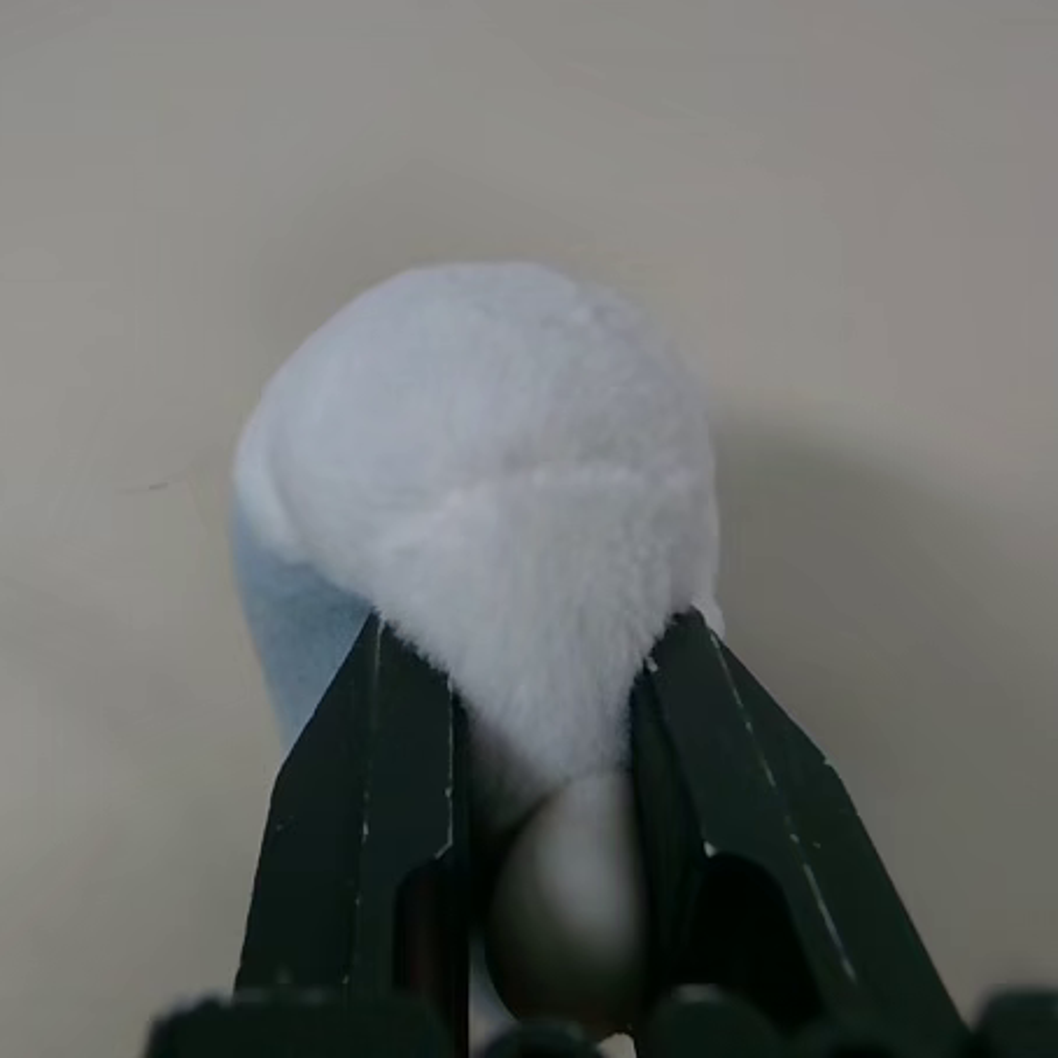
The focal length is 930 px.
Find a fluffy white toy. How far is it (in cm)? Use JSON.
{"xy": [481, 488], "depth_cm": 7.2}
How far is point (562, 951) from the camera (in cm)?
6.6
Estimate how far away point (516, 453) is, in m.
0.07
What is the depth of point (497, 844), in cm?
7.0
